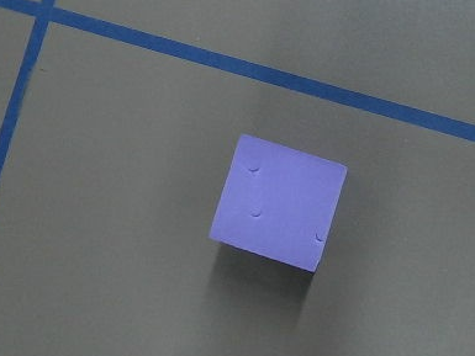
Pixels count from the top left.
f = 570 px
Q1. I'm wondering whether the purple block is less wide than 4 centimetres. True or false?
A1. False.

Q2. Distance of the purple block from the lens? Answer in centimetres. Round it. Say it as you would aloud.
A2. Thirty-one centimetres.

